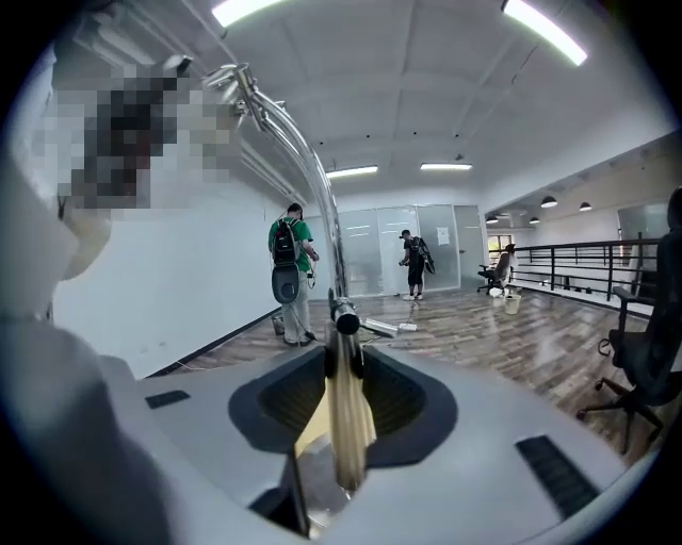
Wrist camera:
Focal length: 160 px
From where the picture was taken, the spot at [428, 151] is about 130.7in away.
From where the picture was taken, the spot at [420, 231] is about 160.2in away.
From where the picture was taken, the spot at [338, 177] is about 171.9in away.
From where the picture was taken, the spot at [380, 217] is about 167.2in away.
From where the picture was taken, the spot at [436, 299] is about 127.0in away.
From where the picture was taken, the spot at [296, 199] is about 159.7in away.
